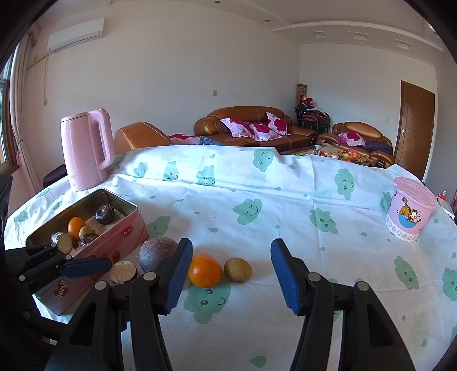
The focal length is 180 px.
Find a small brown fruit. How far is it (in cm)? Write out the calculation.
Position in the image: (237, 269)
Opposite edges: (223, 269), (252, 269)
Size in pixels = 252 - 223 = 29 px
Actual size: about 2.9 cm
Depth = focal length * actual size / size in pixels = 180 * 2.9 / 29 = 18.0 cm
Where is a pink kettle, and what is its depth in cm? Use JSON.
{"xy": [86, 151], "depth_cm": 34.0}
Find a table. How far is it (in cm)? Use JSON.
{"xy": [256, 182], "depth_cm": 33.7}
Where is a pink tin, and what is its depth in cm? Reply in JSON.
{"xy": [120, 228], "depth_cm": 18.3}
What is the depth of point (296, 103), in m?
3.653
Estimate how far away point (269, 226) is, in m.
0.248
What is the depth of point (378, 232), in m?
0.213
